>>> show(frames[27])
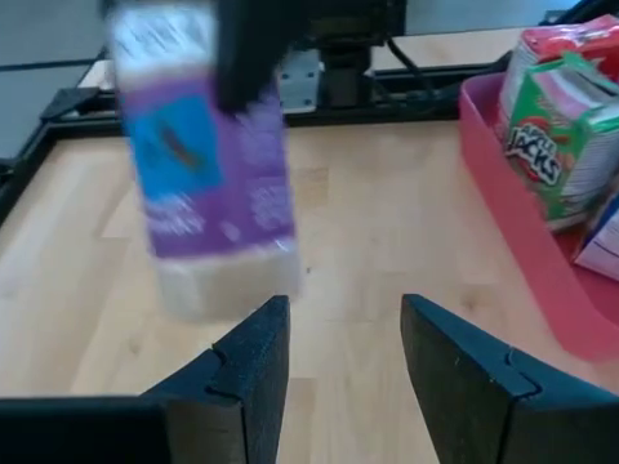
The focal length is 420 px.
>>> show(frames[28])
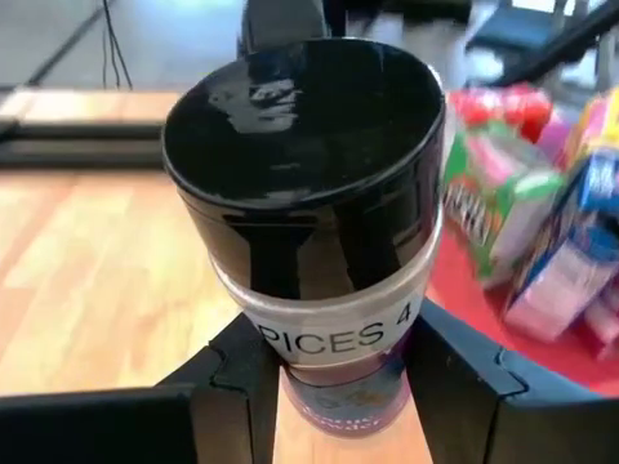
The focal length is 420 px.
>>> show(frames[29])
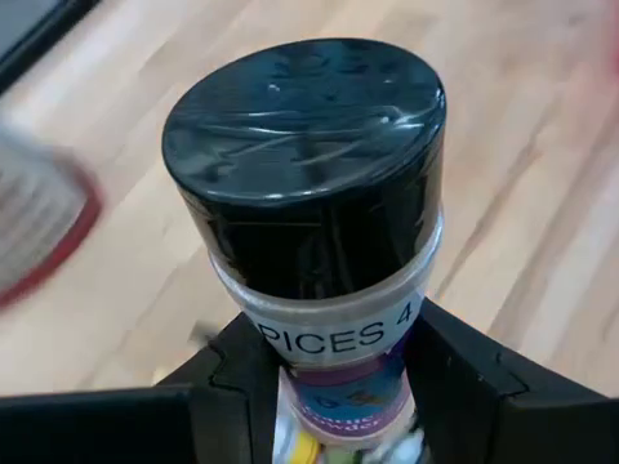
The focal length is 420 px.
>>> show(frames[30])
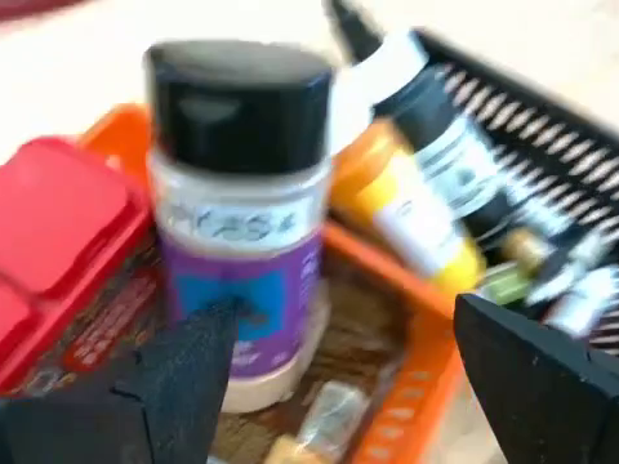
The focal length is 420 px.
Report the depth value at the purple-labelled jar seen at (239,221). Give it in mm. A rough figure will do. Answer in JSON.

{"value_mm": 88}

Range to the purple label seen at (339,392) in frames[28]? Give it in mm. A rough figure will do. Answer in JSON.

{"value_mm": 86}

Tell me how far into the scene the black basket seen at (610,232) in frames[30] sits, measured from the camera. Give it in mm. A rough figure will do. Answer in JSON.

{"value_mm": 172}

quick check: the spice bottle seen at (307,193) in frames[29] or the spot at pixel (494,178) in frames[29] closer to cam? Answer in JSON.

{"value": "spice bottle seen at (307,193) in frames[29]"}

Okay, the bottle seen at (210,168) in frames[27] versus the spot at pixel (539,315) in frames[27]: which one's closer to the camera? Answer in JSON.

{"value": "bottle seen at (210,168) in frames[27]"}

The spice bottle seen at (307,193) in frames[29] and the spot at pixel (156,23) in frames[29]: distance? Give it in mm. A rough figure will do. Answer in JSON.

{"value_mm": 493}

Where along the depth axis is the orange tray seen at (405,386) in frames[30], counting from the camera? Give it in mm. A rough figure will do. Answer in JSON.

{"value_mm": 127}

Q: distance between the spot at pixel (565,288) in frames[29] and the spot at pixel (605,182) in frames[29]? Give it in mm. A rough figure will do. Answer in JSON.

{"value_mm": 100}

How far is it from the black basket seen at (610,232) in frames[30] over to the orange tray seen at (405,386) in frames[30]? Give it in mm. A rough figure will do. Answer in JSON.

{"value_mm": 114}

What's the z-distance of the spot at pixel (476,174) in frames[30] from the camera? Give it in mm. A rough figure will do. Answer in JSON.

{"value_mm": 158}

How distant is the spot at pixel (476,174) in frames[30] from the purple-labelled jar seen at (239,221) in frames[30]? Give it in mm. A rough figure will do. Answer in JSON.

{"value_mm": 107}

